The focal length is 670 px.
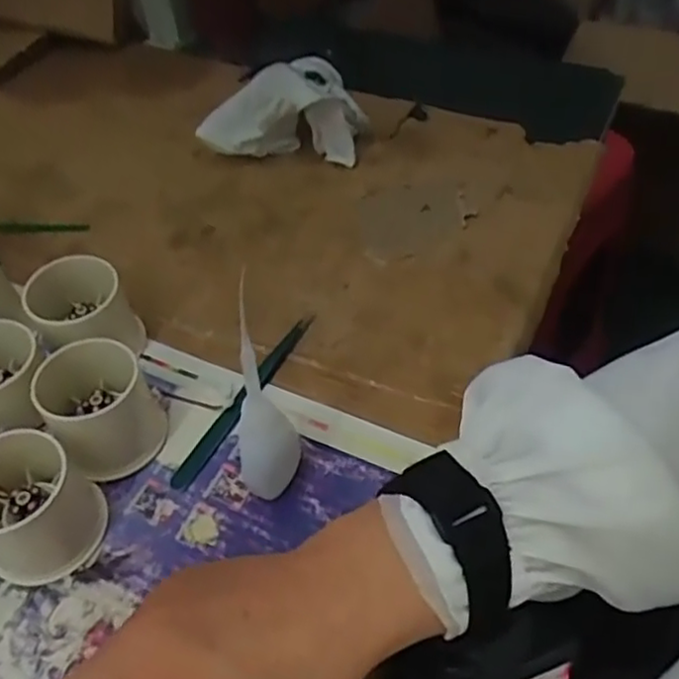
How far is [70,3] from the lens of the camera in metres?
0.587

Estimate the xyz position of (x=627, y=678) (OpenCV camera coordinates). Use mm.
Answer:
(133, 157, 311)

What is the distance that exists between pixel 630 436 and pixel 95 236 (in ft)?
1.179

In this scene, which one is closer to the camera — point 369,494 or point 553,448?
point 553,448

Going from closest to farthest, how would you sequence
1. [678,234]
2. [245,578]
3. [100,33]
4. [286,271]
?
[245,578] → [286,271] → [100,33] → [678,234]

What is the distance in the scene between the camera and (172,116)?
560 mm

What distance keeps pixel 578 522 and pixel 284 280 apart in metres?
0.238

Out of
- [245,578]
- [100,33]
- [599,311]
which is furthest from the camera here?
[599,311]

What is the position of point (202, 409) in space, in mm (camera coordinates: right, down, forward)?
(-75, 38, 366)

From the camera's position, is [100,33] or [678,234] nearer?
[100,33]

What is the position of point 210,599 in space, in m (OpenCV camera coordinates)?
(-0.046, 0.092, 0.236)

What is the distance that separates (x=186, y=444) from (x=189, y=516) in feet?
0.131

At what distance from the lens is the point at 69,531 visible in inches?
12.21

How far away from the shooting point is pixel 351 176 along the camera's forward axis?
0.493 m

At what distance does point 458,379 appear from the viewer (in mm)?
370

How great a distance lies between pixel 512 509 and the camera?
261 mm

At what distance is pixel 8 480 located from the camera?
0.323 metres

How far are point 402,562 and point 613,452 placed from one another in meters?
0.100

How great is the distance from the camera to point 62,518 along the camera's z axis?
0.307m

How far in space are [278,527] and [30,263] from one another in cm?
24.6

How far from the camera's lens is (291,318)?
1.340 ft

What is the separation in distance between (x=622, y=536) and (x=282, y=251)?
27.4 cm
